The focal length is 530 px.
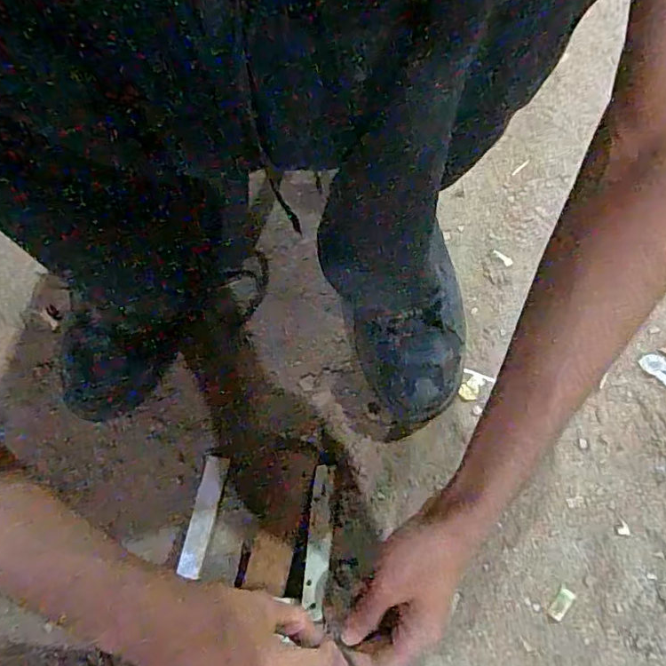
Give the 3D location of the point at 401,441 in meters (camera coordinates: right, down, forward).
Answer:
(0.064, 0.101, 0.483)

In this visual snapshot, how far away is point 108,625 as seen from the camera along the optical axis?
1.430 ft

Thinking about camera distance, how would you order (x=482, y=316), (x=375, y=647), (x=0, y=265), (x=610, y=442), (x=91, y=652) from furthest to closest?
(x=0, y=265) > (x=482, y=316) > (x=610, y=442) > (x=91, y=652) > (x=375, y=647)

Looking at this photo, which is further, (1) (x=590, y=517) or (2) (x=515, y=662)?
(1) (x=590, y=517)

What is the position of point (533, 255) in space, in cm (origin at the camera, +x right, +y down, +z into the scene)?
(21.2, -8.1, 55.6)

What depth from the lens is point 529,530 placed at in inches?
17.72

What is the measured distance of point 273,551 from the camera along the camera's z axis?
44.5 centimetres

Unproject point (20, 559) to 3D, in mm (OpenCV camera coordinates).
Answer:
(-271, 198, 462)

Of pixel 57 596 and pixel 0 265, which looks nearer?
pixel 57 596

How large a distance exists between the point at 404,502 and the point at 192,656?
0.21 meters

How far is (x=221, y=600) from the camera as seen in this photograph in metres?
0.43

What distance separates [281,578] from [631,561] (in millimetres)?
290

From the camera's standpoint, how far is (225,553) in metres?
0.45

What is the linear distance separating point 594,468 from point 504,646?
6.62 inches

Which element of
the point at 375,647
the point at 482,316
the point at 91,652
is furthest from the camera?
the point at 482,316

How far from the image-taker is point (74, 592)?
1.467ft

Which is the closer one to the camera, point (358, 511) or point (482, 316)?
point (358, 511)

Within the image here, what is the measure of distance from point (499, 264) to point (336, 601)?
35.8 cm

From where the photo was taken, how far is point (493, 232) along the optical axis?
0.57 metres

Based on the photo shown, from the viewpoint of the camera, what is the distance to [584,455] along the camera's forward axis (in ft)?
1.55

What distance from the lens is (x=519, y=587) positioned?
1.422 ft

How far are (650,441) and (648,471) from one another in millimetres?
27

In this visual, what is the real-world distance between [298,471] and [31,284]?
35.4 centimetres
